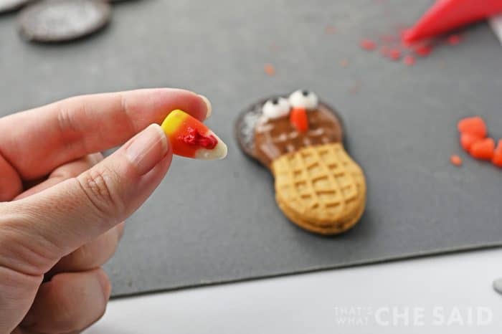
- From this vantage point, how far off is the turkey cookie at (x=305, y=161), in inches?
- 12.6 inches.
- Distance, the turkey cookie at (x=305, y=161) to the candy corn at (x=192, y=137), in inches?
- 3.5 inches.
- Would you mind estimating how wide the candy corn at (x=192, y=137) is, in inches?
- 0.5 inches.
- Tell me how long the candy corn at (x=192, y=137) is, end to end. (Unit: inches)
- 0.8 inches.
